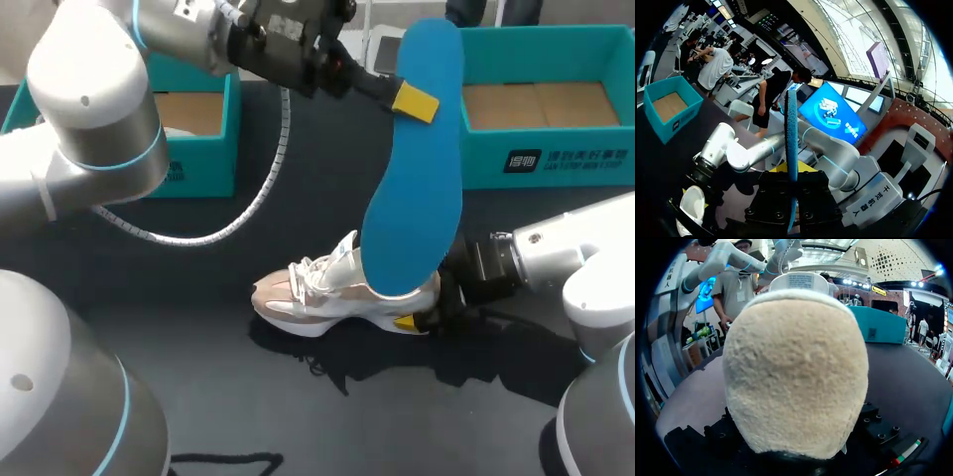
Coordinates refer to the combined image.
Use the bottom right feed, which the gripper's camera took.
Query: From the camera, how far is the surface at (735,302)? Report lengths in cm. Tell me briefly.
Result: Looks like 62.9cm.
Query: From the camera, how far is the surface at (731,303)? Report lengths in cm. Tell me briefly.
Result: Looks like 61.6cm.
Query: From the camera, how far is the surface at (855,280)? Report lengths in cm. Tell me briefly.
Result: Looks like 430.5cm.
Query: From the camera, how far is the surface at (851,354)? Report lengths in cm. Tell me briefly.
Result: Looks like 4.5cm.
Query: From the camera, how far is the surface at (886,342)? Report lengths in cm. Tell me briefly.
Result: Looks like 35.1cm.
